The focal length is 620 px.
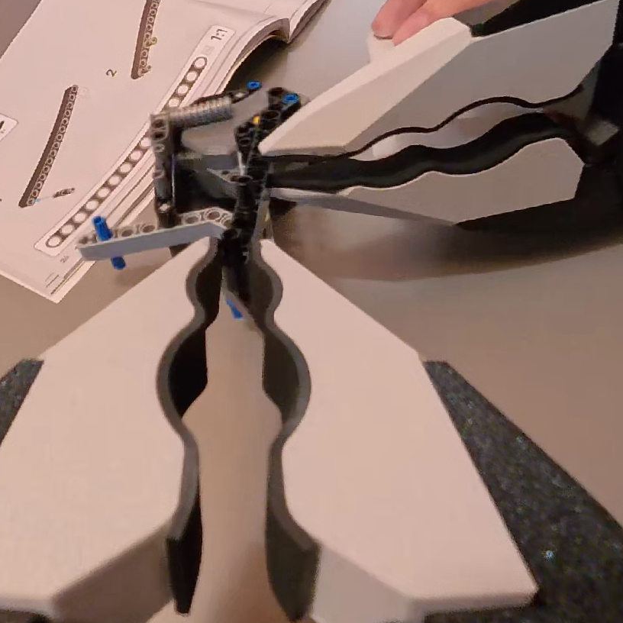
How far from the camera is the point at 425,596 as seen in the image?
0.217 ft

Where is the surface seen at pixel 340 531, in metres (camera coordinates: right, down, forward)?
(0.003, 0.025, 0.072)

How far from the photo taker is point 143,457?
0.256 feet

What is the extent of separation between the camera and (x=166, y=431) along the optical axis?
0.08 meters

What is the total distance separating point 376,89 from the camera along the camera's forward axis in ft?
0.58

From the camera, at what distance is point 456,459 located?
83 mm

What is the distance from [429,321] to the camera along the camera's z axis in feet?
0.75

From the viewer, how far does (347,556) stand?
0.07 metres

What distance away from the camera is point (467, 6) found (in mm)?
187

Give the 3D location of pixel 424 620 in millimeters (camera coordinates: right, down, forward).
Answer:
(11, 32, 65)

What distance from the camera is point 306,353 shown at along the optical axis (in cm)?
10.0
